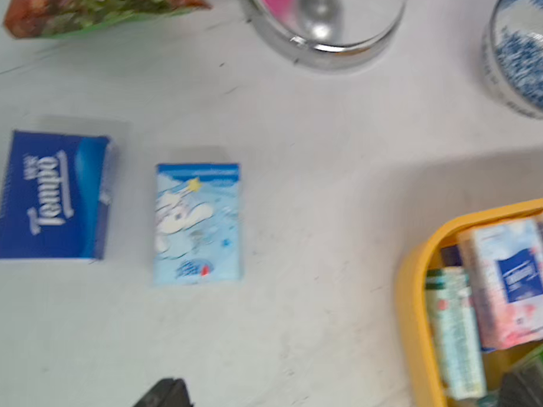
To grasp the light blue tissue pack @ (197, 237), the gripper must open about 5.0 cm.
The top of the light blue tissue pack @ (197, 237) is 3.0 cm above the table.
